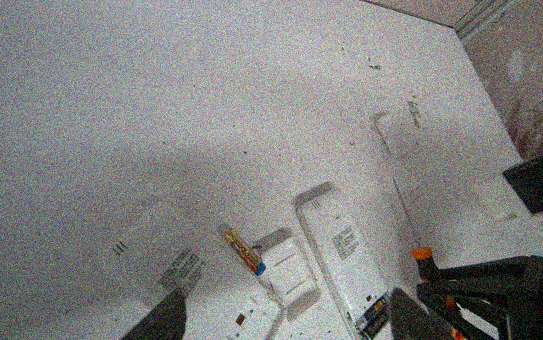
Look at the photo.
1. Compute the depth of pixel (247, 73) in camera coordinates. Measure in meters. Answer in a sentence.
It's roughly 0.252 m from the lens.
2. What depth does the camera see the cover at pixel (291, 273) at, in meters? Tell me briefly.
Depth: 0.194 m.
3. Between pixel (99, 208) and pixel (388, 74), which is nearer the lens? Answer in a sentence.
I'd say pixel (99, 208).
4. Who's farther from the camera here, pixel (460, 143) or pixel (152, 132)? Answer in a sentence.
Pixel (460, 143) lies farther out.
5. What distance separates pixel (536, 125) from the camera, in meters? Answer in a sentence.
Pixel (536, 125) sits about 0.445 m away.
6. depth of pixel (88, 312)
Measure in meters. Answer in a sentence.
Its depth is about 0.147 m.
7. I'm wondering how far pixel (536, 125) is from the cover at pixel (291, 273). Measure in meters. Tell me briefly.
Around 0.637 m, point to point.
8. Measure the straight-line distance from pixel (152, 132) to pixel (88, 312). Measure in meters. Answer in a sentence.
It's about 0.124 m.
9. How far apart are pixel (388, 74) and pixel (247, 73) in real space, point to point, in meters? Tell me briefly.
Somewhere around 0.244 m.
